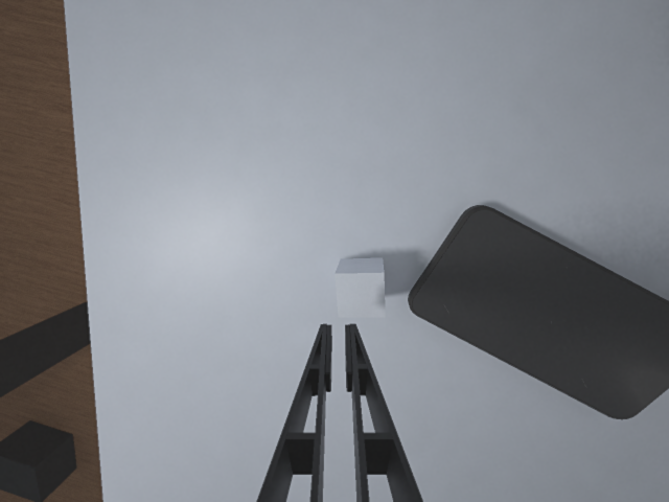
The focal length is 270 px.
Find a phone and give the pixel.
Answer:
(548, 313)

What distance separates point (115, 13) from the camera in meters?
0.148

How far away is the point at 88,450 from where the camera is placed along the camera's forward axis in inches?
66.44

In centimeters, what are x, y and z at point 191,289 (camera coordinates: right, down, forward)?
(-10.1, 2.7, 19.1)

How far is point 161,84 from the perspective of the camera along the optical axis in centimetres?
15.5

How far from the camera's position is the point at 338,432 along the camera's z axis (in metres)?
0.209

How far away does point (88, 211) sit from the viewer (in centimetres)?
18.6

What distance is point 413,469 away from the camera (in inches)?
8.19

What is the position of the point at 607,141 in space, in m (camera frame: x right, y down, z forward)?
(0.135, -0.054, 0.133)

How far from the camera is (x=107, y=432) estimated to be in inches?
9.75

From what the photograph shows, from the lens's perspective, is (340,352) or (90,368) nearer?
(340,352)

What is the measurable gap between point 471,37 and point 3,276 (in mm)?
2189

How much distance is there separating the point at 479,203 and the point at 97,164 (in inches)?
9.35

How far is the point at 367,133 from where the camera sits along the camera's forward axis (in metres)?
0.147

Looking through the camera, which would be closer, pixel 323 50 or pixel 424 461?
pixel 323 50

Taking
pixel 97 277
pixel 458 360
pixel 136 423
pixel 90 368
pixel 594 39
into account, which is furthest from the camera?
pixel 90 368

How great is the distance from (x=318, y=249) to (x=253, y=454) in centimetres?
19.3

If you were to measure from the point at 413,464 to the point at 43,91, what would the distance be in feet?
5.638
